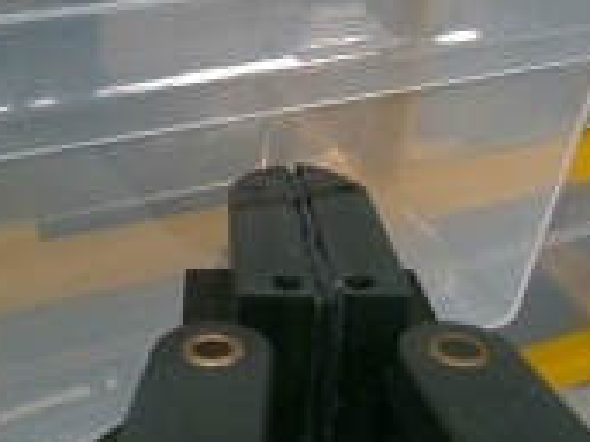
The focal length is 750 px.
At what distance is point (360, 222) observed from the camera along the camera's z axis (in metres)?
0.099

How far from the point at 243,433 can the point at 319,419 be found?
2.6 centimetres

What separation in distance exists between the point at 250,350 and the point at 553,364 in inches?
9.28

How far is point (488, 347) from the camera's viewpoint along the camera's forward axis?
0.078 m

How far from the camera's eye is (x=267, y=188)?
118 millimetres

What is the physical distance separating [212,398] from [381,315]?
25 mm

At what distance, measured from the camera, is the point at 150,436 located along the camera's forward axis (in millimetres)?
62

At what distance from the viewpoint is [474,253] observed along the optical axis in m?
0.174

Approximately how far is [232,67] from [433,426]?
0.044 m

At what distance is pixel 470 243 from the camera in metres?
0.173

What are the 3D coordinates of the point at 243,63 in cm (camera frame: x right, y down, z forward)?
(-0.6, -1.8, 8.5)

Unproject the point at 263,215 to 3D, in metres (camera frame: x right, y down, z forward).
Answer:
(-0.005, -0.001, 0.106)

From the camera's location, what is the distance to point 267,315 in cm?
8.4

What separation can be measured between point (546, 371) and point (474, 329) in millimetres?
219

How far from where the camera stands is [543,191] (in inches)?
6.29

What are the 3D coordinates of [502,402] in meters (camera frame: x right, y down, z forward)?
(0.018, 0.016, 0.070)

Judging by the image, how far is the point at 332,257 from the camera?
91 mm
